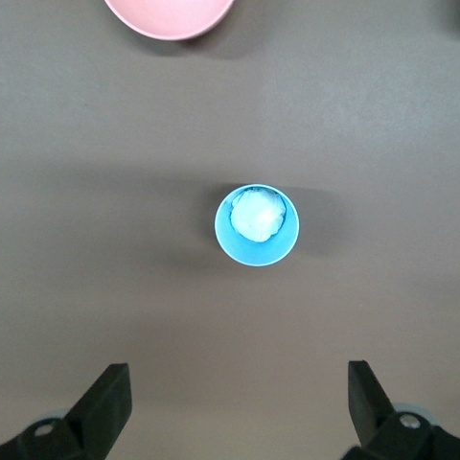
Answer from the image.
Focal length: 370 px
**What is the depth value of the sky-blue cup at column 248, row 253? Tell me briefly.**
The camera is 37.5 cm from the sky-blue cup at column 248, row 253.

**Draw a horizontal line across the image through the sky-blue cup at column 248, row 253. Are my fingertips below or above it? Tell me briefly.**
In the image, the fingertips are below the sky-blue cup at column 248, row 253.

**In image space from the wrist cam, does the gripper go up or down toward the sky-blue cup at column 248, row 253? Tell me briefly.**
Move the hand up.

